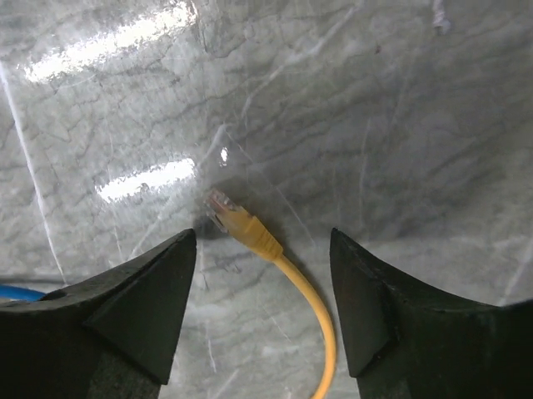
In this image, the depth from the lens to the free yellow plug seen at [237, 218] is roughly 140 mm.
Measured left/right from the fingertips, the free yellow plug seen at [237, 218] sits 10 mm left.
